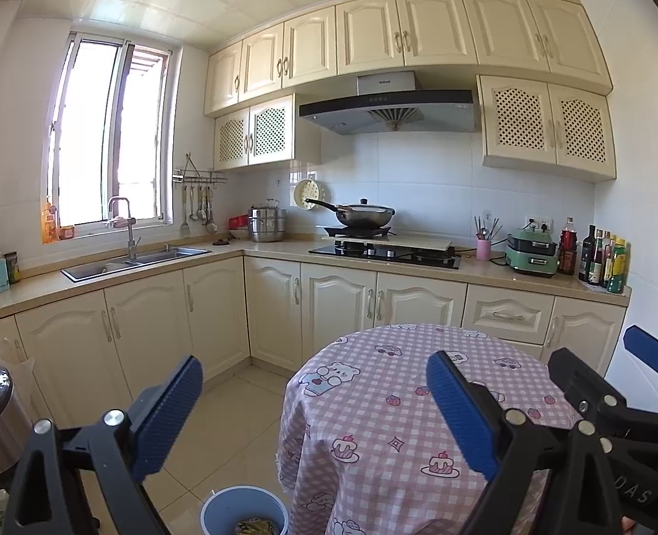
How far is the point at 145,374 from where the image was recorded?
43.22 inches

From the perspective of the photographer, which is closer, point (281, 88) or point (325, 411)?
point (325, 411)

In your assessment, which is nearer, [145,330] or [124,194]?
[145,330]

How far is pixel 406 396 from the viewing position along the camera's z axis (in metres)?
0.478

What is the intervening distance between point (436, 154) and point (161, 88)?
1990 millimetres

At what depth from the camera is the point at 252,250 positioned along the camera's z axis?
1.605m

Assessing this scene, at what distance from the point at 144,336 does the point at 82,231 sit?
31.62 inches

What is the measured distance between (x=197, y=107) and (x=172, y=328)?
1614mm

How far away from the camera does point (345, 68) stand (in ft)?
4.225

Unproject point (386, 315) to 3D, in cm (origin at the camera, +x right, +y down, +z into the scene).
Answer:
(26.4, 21.6, 129.3)

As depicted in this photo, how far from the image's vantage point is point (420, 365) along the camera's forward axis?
588 mm

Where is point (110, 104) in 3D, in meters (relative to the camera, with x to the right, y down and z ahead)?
(-1.382, -1.073, 1.244)

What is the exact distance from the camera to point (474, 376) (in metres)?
0.524

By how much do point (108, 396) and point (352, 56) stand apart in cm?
206.5

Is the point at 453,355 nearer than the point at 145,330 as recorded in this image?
Yes

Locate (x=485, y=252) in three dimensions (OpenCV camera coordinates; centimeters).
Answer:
(83.7, -8.4, 138.8)

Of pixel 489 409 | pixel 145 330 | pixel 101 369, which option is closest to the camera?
pixel 489 409

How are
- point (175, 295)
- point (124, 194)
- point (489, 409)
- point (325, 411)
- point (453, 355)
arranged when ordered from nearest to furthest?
point (489, 409) < point (325, 411) < point (453, 355) < point (175, 295) < point (124, 194)

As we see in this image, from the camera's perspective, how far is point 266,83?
153.7cm

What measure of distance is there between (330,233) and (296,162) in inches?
24.92

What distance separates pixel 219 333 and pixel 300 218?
100.4cm

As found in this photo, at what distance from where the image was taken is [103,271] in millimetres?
1064

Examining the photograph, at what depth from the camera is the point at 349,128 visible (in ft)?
5.474
